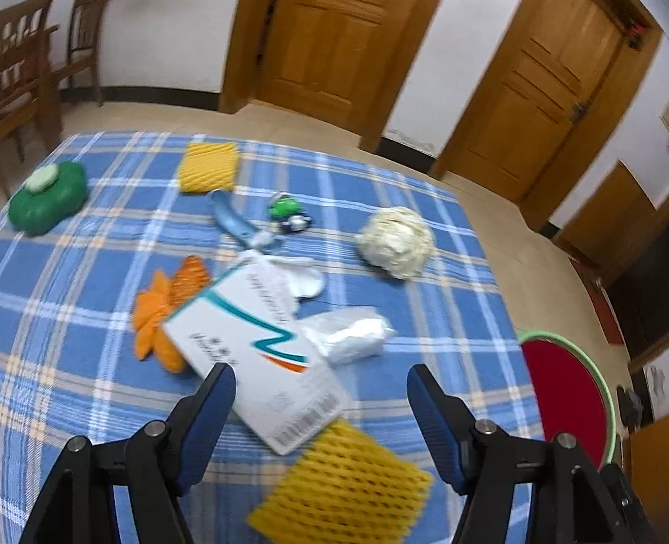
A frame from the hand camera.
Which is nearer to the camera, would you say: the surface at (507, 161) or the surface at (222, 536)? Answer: surface at (222, 536)
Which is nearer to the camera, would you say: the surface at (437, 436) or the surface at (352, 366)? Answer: surface at (437, 436)
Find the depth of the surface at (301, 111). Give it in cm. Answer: 176
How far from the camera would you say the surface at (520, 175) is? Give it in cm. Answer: 180
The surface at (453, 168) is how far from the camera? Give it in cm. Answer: 185
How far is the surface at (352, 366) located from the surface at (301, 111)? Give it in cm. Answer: 194
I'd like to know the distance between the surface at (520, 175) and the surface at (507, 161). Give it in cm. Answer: 17
